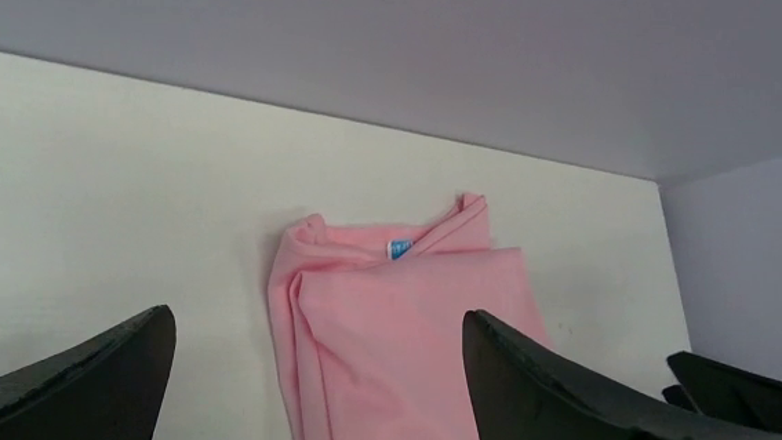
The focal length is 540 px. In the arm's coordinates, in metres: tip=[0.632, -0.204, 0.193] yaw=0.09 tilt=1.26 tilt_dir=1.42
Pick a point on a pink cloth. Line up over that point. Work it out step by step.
Pink cloth: pixel (366, 324)
Where the gripper would land: (142, 364)
Error right in the picture ≈ 0.127 m
Error up in the picture ≈ 0.031 m
Picture right, in the arm's axes = (cos(yaw), sin(yaw)) = (cos(0.09), sin(0.09)) = (0.996, 0.090)
Picture up, in the arm's axes = (-sin(yaw), cos(yaw)) = (-0.090, 0.996)
Move = error right · picture right + error up · picture up = 0.127 · (0.996, 0.090) + 0.031 · (-0.090, 0.996) = (0.124, 0.042) m
New position = tip + move = (0.632, -0.204) + (0.124, 0.042) = (0.756, -0.162) m
Length of the move = √(0.124² + 0.042²) = 0.131 m
Already lined up (within 0.02 m)? 0.131 ≥ 0.02, so no
